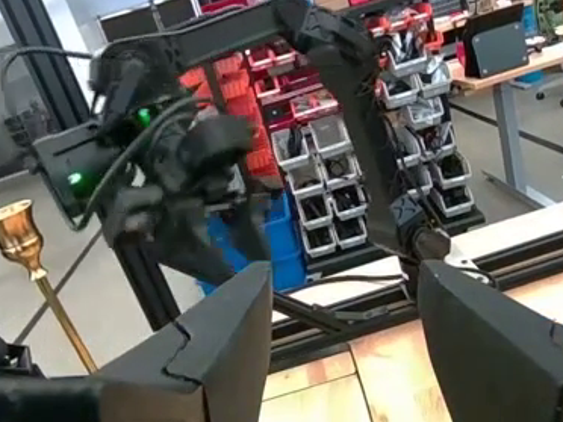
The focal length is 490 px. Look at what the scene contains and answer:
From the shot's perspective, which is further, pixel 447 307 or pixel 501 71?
pixel 501 71

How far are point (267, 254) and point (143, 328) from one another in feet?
7.407

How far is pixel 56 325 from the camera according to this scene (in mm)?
2846

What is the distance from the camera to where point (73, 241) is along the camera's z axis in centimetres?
399.9

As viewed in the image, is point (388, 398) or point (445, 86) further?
point (445, 86)

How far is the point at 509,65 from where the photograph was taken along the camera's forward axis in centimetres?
207.6

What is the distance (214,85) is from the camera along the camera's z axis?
2.532 m

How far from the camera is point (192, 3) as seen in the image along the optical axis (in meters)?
3.975

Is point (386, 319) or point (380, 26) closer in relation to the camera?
point (386, 319)

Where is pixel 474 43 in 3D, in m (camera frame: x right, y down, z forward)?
(0.828, -0.721, 2.046)

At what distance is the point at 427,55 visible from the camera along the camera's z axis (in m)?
2.095

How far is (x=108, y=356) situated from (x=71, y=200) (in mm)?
2180

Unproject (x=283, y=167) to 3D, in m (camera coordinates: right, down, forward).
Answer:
(0.012, -0.203, 2.255)

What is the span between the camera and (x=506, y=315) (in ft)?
0.249

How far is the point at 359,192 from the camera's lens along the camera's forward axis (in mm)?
2309

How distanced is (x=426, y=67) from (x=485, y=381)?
7.292 ft

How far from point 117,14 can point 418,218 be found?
14.662 ft

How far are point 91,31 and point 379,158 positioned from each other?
4869 mm

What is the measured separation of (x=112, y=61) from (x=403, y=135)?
1.971 meters

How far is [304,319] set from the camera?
0.686 m

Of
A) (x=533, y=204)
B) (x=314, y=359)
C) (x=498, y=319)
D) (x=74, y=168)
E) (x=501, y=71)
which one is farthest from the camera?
(x=533, y=204)

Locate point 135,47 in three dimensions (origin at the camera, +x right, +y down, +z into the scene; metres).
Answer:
(-0.133, -0.150, 0.447)

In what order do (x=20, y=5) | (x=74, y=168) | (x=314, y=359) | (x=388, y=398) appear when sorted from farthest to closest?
1. (x=314, y=359)
2. (x=388, y=398)
3. (x=20, y=5)
4. (x=74, y=168)
